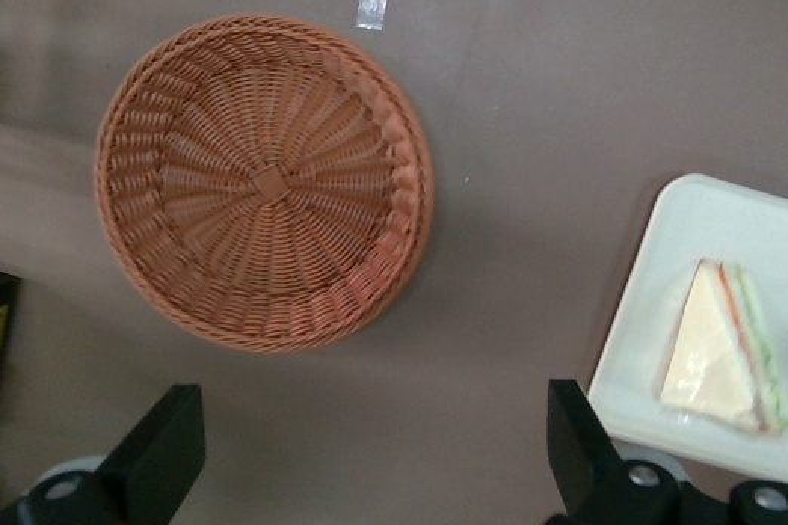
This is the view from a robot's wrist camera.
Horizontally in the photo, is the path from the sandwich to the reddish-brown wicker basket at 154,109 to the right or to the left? left
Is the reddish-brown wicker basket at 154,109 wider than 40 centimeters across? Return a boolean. false
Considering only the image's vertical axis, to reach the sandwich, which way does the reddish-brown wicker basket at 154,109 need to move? down
